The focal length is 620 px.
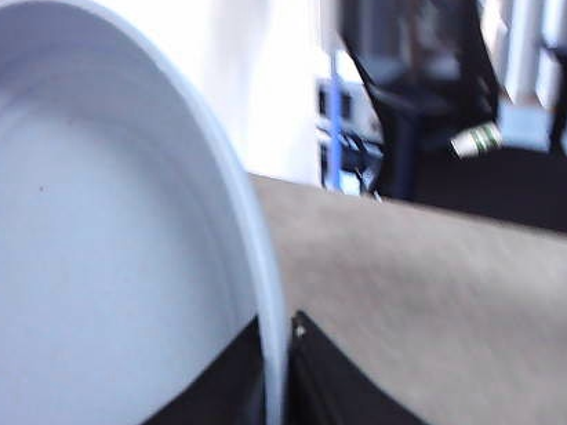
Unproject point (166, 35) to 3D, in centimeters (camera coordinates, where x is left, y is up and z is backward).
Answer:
(19.5, 29.5, -103.7)

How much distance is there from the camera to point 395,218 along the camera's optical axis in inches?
31.59

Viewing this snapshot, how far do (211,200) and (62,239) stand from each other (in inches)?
2.28

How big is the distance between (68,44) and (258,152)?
1.235 meters

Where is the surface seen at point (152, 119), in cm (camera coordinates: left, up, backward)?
(3.5, 2.5, -16.6)

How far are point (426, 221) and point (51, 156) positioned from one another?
65.4 cm

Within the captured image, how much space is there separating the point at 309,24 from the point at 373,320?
3.410ft

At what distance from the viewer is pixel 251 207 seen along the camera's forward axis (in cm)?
11.7

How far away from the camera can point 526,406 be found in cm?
53.2

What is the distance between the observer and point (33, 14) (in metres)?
0.173

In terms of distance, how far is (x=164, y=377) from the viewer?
16.4 centimetres

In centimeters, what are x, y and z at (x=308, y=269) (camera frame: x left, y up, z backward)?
(-2.8, -6.5, -71.4)

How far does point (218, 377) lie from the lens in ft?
0.328

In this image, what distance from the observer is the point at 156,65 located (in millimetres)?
143

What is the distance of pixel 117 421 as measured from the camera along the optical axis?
17.0 centimetres

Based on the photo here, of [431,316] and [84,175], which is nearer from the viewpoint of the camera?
[84,175]

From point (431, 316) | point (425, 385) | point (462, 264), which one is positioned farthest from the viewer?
point (462, 264)

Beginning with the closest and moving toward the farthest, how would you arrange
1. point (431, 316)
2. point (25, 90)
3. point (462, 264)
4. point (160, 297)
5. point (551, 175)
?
1. point (160, 297)
2. point (25, 90)
3. point (431, 316)
4. point (462, 264)
5. point (551, 175)

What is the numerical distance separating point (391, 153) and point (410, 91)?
18.8 cm

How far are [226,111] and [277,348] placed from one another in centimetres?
116.9

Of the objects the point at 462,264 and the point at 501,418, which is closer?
the point at 501,418

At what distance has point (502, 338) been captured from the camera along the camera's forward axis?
604 mm

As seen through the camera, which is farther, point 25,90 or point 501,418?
point 501,418
